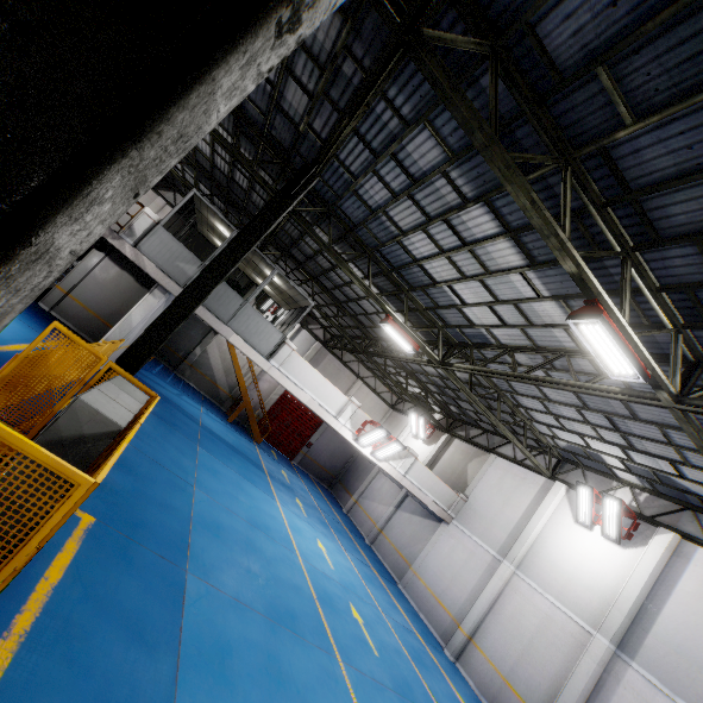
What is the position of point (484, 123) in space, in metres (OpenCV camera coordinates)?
(1.80, -3.08, 5.24)

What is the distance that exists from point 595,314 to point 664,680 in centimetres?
1103

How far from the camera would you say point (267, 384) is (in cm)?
2712

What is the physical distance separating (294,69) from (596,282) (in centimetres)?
757

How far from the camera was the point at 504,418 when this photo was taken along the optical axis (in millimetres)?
17715

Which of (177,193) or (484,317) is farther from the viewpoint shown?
(177,193)

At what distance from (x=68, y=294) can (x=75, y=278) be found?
0.72 metres

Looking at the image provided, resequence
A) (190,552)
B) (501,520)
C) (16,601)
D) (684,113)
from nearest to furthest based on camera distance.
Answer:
(16,601) < (684,113) < (190,552) < (501,520)

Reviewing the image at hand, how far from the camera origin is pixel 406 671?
33.7 feet

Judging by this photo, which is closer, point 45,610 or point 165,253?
point 45,610

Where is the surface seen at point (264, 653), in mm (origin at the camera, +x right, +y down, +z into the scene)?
(-1528, 5318, 6569)

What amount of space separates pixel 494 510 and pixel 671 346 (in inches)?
495

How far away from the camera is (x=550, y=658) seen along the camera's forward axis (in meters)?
12.1

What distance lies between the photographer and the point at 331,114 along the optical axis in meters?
8.80

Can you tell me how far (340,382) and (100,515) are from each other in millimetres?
22768

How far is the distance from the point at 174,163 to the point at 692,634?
1566cm

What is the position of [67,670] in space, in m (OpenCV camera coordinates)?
(-3.04, 3.41, 3.96)

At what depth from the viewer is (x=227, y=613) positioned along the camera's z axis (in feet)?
22.3

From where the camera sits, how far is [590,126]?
5.39 m

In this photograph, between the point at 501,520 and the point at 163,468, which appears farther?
the point at 501,520

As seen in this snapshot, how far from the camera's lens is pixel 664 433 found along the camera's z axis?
10.0m

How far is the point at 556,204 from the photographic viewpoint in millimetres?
6753

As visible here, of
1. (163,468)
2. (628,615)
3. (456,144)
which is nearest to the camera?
(456,144)
